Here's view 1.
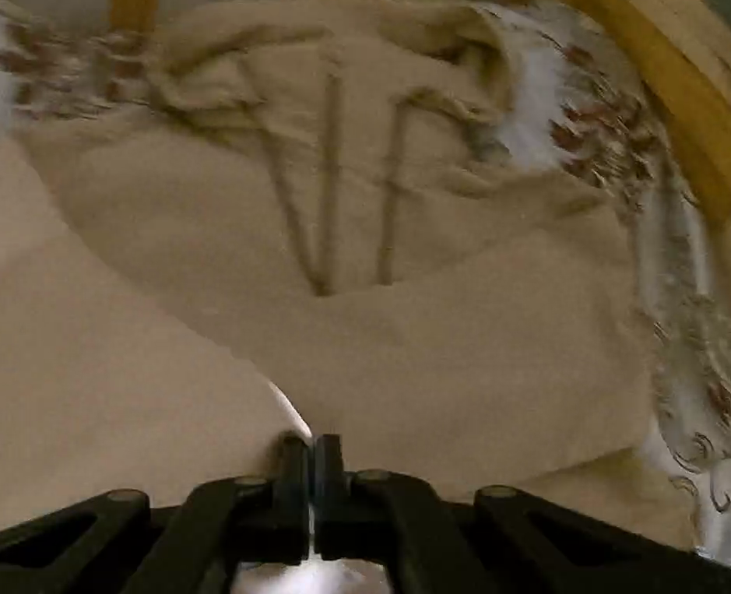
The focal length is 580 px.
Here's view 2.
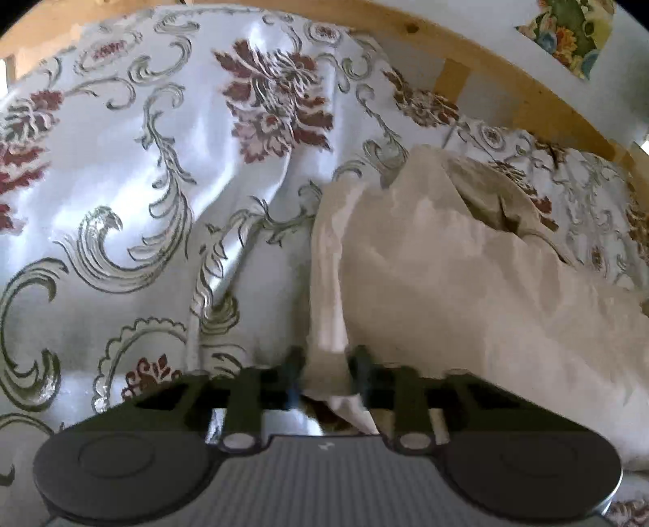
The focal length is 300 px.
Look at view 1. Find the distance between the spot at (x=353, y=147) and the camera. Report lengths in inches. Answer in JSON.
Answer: {"answer_in": 17.5}
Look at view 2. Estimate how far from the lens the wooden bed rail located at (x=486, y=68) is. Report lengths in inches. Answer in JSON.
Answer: {"answer_in": 15.7}
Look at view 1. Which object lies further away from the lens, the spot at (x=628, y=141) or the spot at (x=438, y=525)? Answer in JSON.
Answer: {"answer": "spot at (x=628, y=141)"}
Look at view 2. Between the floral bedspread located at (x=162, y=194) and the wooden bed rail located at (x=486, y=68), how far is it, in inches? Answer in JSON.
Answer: {"answer_in": 22.8}
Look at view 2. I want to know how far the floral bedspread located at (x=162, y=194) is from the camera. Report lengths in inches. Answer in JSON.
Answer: {"answer_in": 6.7}
